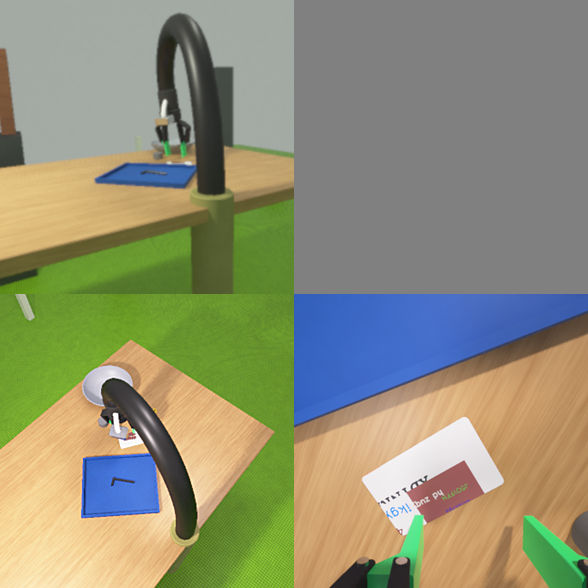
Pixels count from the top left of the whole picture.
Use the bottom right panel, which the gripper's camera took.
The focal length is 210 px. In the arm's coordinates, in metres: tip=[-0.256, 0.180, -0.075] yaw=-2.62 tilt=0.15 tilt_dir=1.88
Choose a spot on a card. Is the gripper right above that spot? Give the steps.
Card: pixel (434, 476)
Where the gripper would land: (469, 514)
Gap right in the picture ≈ -0.024 m
Gap up in the picture ≈ 0.029 m
Picture right, in the arm's axes = (cos(yaw), sin(yaw)) = (cos(-2.62), sin(-2.62)) = (-0.867, -0.498)
Picture up, in the arm's axes = (-sin(yaw), cos(yaw)) = (0.498, -0.867)
Move = gap right · picture right + gap up · picture up = -0.024 · (-0.867, -0.498) + 0.029 · (0.498, -0.867) = (0.035, -0.013) m
New position = tip + move = (-0.256, 0.180) + (0.035, -0.013) = (-0.221, 0.167) m
Distance to move = √(0.035² + (-0.013)²) = 0.037 m
Lined up (within 0.02 m)? 0.037 ≥ 0.02, so no
